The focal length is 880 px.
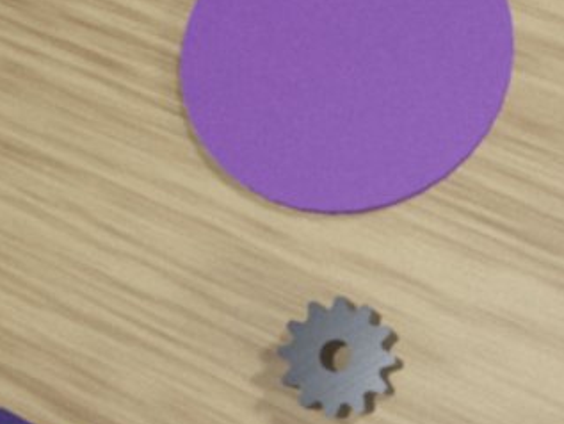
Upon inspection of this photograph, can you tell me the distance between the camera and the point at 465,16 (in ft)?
0.702

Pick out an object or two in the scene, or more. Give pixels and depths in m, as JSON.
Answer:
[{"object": "gear", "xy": [322, 350], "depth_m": 0.194}, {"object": "coaster", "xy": [347, 56], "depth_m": 0.219}]

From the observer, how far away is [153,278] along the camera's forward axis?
0.222 meters

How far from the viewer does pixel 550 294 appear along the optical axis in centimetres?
19.7

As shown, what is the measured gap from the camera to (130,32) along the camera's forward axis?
0.242m

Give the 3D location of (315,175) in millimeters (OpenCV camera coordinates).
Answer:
(8, -9, 214)

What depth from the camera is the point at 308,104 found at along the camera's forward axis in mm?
219

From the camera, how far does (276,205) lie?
0.219 metres

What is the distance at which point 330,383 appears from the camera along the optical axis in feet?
0.621

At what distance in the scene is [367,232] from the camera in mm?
211
